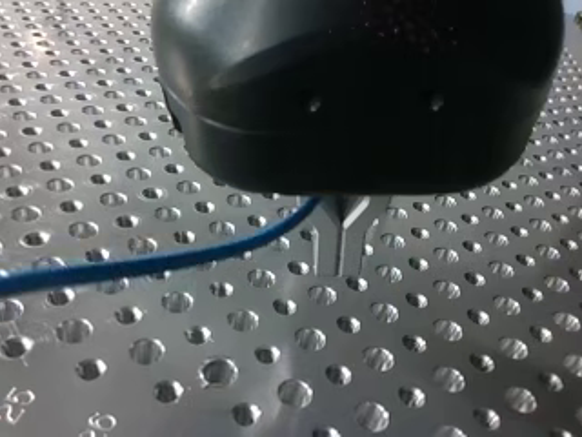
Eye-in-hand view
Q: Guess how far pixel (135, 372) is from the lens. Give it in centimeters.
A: 13.7 centimeters
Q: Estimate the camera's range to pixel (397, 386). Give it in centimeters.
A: 14.7 centimeters
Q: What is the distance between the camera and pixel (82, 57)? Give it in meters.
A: 0.299 meters
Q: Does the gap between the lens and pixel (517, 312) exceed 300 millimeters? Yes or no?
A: no
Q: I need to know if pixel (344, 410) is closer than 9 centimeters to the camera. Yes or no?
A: no
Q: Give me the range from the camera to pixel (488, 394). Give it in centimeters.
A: 15.0 centimeters
